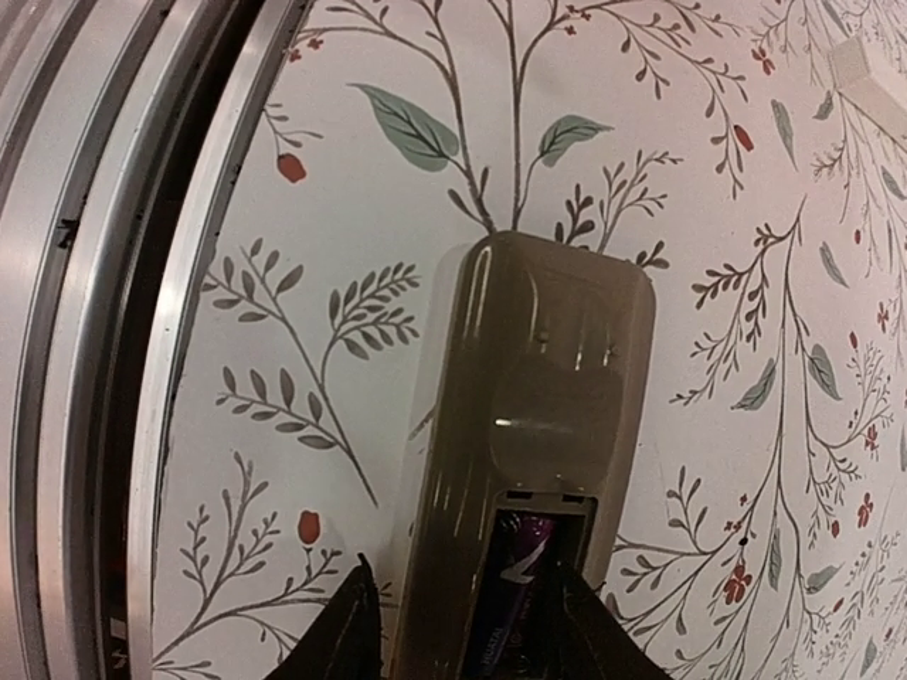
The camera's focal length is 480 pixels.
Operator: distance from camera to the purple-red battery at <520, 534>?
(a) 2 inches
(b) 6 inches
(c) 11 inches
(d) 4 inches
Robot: d
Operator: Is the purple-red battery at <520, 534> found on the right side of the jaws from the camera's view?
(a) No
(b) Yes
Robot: b
